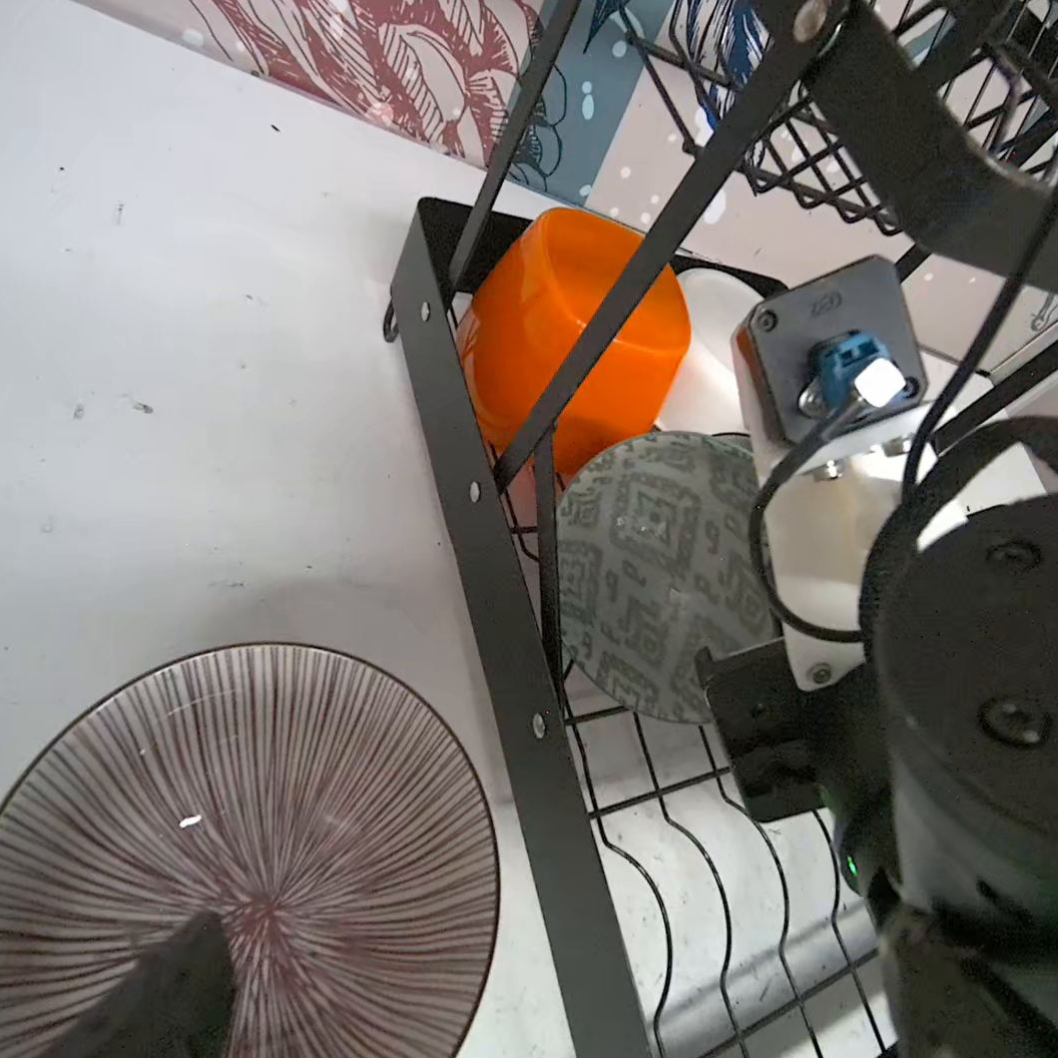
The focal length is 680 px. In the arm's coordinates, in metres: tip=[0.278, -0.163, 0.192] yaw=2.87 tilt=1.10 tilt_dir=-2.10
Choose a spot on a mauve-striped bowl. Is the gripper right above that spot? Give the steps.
Mauve-striped bowl: at (276, 800)
Where the gripper would land: (347, 985)
Offset right in the picture: about -0.027 m
Offset up in the picture: about 0.044 m
Picture right, in the arm's axes = (cos(yaw), sin(yaw)) = (cos(2.87), sin(2.87)) = (-0.963, 0.268)
Picture up, in the arm's axes = (-sin(yaw), cos(yaw)) = (-0.268, -0.963)
Move = offset right * picture right + offset up * picture up = -0.027 * (-0.963, 0.268) + 0.044 * (-0.268, -0.963) = (0.014, -0.050) m
New position = tip + move = (0.278, -0.163) + (0.014, -0.050) = (0.292, -0.213) m
Distance to move = sqrt(0.014^2 + (-0.050)^2) = 0.052 m
Lined up (within 0.02 m)? 0.052 >= 0.02, so no
